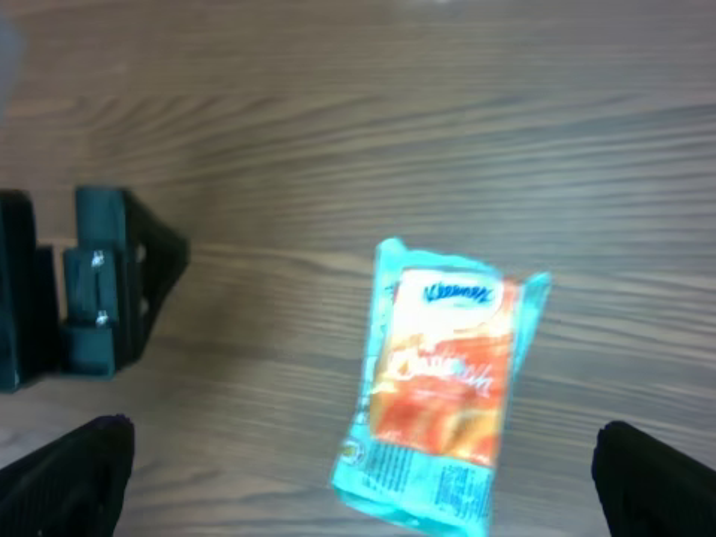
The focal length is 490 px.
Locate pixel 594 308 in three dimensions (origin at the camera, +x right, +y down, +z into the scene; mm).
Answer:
(151, 25, 304)

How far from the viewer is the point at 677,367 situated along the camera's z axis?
0.951 feet

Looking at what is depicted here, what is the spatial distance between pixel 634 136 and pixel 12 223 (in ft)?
1.104

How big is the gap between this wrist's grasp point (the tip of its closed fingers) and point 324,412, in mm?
253

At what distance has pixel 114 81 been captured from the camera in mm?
413

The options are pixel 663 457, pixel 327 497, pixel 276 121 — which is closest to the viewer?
pixel 663 457

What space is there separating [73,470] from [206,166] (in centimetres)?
33.3

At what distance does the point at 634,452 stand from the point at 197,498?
34.5 cm

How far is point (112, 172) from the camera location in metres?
0.402

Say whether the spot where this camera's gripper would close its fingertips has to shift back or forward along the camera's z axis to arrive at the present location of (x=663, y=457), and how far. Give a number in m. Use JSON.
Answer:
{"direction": "back", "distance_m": 0.021}

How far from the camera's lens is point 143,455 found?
367 millimetres

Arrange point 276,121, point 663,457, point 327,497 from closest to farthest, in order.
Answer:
point 663,457
point 327,497
point 276,121

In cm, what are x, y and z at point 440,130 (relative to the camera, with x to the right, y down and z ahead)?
(5.9, -9.8, 34.1)

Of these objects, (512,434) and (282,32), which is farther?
(282,32)

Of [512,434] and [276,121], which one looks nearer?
[512,434]

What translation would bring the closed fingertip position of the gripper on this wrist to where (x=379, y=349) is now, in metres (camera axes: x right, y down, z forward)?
(0.008, 0.002, 0.122)

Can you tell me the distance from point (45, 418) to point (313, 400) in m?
0.228

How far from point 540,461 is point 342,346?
0.148m

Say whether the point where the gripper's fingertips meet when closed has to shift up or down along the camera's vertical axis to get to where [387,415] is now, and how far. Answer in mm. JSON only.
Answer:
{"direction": "down", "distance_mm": 26}

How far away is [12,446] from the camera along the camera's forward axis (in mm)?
395

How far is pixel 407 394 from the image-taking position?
19.9 cm

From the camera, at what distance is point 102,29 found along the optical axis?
1.385 feet

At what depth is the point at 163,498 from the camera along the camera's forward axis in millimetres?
359

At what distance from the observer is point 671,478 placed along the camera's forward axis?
71 millimetres

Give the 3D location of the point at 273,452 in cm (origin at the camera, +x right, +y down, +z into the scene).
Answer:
(-6.0, 13.0, 34.3)

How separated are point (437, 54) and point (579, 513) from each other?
32.1 centimetres
